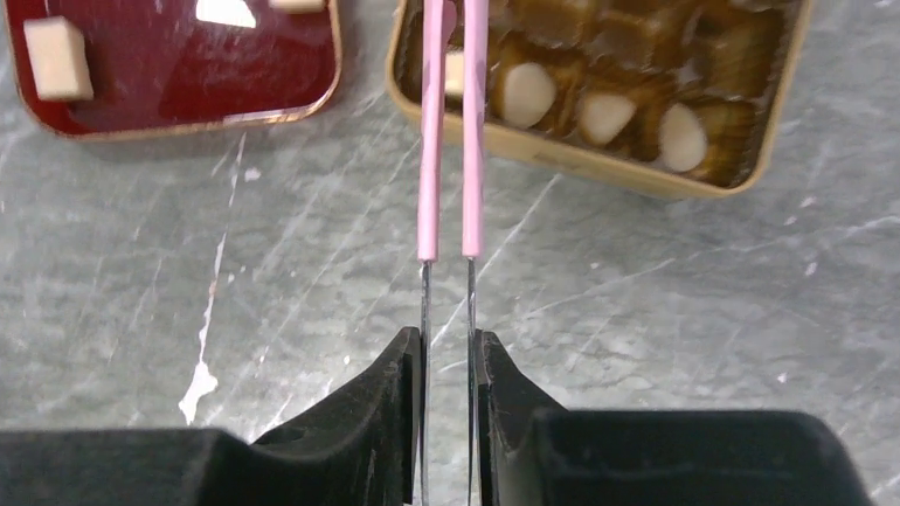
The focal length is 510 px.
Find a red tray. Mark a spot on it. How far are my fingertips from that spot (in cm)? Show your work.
Where the fingertips would meet: at (451, 342), depth ≈ 14.9 cm
Red tray: at (201, 63), depth ≈ 27.7 cm
Ahead = object depth − fingertip depth = 27.7 − 14.9 = 12.8 cm
Right of the fingertips ≈ -14.3 cm
Down from the fingertips ≈ -13.7 cm
Total distance = √(ahead² + right² + down²) = √(12.8² + (-14.3)² + (-13.7)²) = 23.6 cm
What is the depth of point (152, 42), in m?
0.28
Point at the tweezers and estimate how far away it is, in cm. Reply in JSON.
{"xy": [473, 98], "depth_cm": 14.9}
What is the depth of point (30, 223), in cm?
28.6
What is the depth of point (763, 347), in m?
0.30
